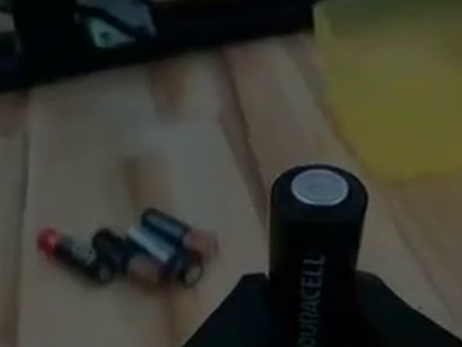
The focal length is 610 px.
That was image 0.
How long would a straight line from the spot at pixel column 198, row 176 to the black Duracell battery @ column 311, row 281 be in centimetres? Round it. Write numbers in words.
thirty centimetres
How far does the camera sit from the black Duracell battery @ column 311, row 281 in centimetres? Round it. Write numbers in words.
nine centimetres
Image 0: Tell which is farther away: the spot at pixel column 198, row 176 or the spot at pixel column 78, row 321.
the spot at pixel column 198, row 176
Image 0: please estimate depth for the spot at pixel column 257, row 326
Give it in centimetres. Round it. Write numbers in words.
eight centimetres
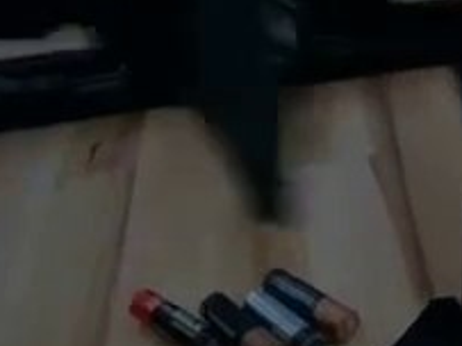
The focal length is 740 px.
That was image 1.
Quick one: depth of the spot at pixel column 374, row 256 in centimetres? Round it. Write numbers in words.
thirty-five centimetres
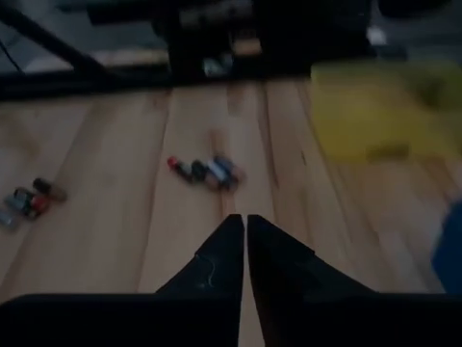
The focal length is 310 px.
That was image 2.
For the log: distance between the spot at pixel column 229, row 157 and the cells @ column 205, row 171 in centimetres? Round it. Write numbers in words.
five centimetres
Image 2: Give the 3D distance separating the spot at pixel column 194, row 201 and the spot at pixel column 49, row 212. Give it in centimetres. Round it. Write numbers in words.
seventeen centimetres
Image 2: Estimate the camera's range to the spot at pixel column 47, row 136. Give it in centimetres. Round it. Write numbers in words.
forty-six centimetres
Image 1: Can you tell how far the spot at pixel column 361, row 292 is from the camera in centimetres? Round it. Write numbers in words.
thirty-three centimetres
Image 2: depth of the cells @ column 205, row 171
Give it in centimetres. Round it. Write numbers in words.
thirty-seven centimetres
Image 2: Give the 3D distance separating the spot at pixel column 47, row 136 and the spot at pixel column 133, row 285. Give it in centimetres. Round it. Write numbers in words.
thirty-one centimetres
